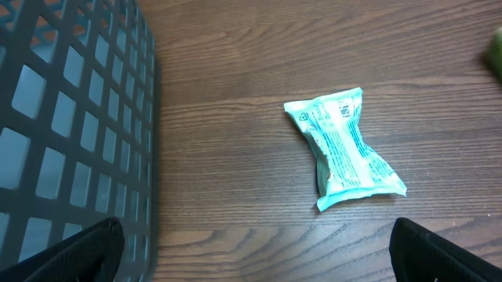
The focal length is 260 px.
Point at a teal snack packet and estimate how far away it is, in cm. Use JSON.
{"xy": [343, 145], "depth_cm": 25.2}
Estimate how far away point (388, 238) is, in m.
0.088
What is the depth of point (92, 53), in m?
0.184
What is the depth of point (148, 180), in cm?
25.2
